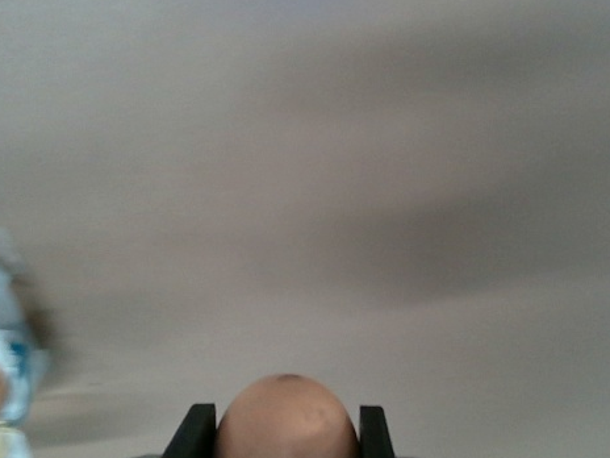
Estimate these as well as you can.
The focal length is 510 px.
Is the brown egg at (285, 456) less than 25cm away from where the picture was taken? yep
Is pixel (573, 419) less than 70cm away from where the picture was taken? yep
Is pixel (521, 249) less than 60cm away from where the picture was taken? yep
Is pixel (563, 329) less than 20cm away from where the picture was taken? nope
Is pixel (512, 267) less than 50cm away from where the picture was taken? yep
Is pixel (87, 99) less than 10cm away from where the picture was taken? nope
